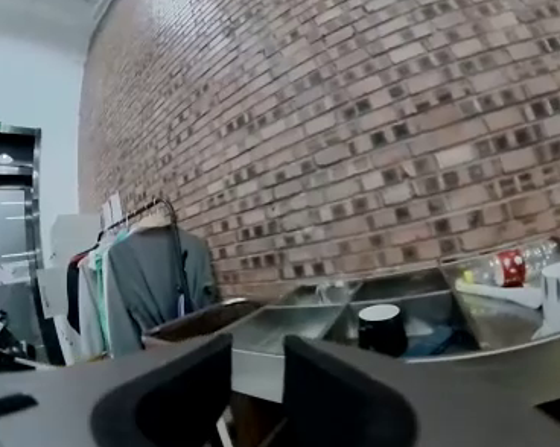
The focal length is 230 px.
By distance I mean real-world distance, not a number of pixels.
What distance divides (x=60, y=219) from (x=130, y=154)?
3.484 feet

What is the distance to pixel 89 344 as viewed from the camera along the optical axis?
0.96 metres

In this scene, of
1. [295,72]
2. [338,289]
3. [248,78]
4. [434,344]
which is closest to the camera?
[434,344]

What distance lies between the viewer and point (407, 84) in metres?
0.61

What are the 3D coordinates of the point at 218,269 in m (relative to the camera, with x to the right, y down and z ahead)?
(-0.288, 0.220, 1.046)

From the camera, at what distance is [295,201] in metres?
0.82

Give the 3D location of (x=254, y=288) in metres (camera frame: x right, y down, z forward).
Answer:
(-0.103, 0.271, 0.940)

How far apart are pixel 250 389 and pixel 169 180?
3.951ft

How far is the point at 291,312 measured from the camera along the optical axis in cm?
52.6

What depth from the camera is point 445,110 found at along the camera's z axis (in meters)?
0.57

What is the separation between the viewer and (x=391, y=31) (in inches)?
23.79

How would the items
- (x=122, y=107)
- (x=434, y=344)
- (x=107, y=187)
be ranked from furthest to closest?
1. (x=107, y=187)
2. (x=122, y=107)
3. (x=434, y=344)

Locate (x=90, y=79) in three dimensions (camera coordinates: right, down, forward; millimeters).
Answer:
(-2635, -2048, 2300)

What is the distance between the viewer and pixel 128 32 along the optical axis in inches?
65.09

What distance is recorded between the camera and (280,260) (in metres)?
0.87

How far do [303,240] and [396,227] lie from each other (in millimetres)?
312

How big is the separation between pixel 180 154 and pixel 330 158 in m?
0.84

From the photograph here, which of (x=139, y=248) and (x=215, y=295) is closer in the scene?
(x=139, y=248)

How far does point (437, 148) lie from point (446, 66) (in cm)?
26.9

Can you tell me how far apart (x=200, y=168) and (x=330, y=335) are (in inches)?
38.58

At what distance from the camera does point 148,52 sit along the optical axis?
1.39 meters

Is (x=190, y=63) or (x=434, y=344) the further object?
(x=190, y=63)

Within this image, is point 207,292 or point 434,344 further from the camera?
point 207,292
